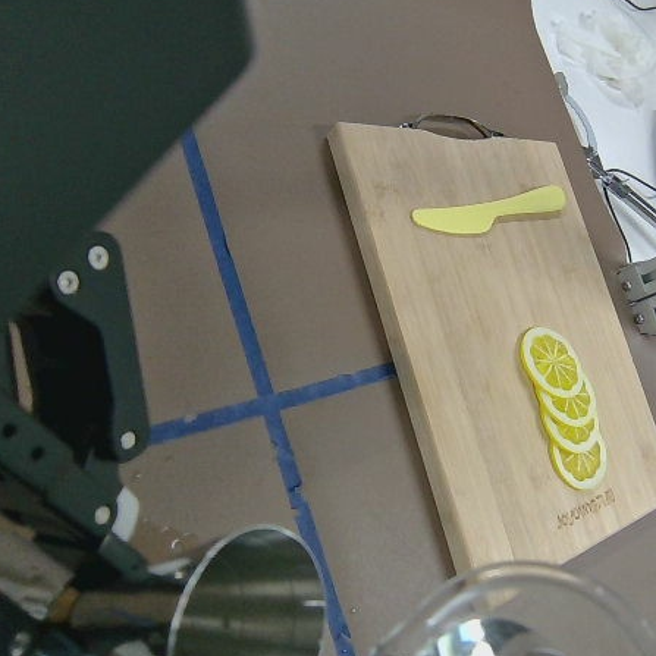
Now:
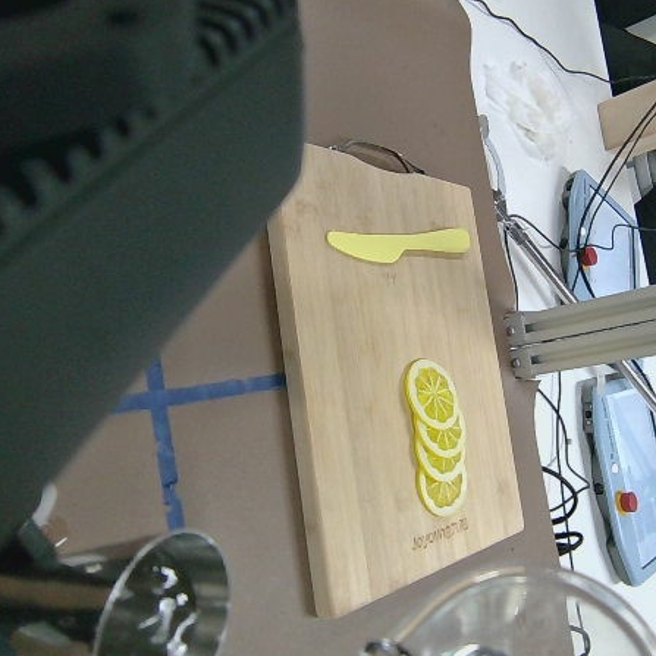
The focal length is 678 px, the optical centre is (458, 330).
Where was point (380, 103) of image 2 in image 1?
[446, 73]
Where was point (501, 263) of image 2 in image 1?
[603, 216]
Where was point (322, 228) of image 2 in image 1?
[405, 208]
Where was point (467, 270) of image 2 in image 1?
[567, 228]
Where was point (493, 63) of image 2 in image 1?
[560, 18]
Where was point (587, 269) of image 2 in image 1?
out of view
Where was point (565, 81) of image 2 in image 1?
[641, 20]
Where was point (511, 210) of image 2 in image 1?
[607, 165]
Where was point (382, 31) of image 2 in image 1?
[435, 0]
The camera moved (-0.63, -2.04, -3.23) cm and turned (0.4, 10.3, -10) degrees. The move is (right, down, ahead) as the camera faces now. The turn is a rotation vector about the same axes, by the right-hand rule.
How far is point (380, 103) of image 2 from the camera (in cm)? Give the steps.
In image 1: (446, 73)
Lens distortion: small
Corrected for the turn = (446, 73) rotated by (-0.4, -10.3, 10) degrees = (369, 66)
Parallax in y = 66 - 103 = -37 px
Pixels from centre = 66 - 330 = -264 px
Depth = (focal length × move down - pixels from centre × move ahead) / parallax = (678 × (-2.04) - (-264) × (-3.23)) / (-37) = (-1383.12 - 852.72) / (-37) = -2235.84 / (-37) = 60.4 cm
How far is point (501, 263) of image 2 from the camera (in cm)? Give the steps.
In image 1: (603, 216)
Lens distortion: small
Corrected for the turn = (603, 216) rotated by (-0.4, -10.3, 10) degrees = (496, 239)
Parallax in y = 239 - 263 = -24 px
Pixels from centre = 239 - 330 = -91 px
Depth = (focal length × move down - pixels from centre × move ahead) / parallax = (678 × (-2.04) - (-91) × (-3.23)) / (-24) = (-1383.12 - 293.93) / (-24) = -1677.05 / (-24) = 69.9 cm
